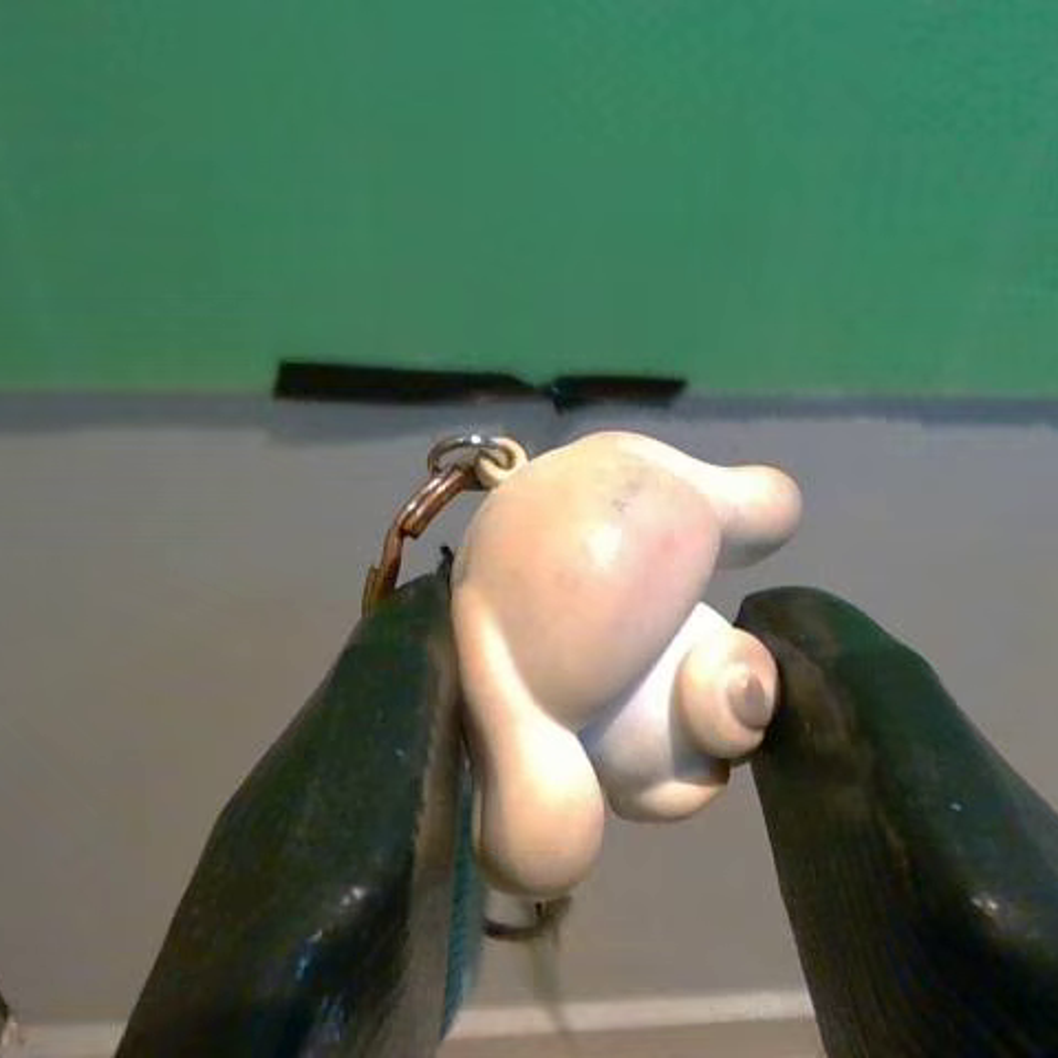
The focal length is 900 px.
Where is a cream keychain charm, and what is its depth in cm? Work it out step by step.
Location: (600, 640)
Endpoints: (536, 895), (599, 434)
Apparent span = sqrt((599 - 536)**2 + (895 - 434)**2) = 465 px
Physical span ~ 4.4 cm
Depth = focal length * physical span / apparent span = 900 * 4.4 / 465 = 8.5 cm
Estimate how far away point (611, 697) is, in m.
0.082
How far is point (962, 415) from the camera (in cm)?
39.6
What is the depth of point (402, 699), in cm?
7.2
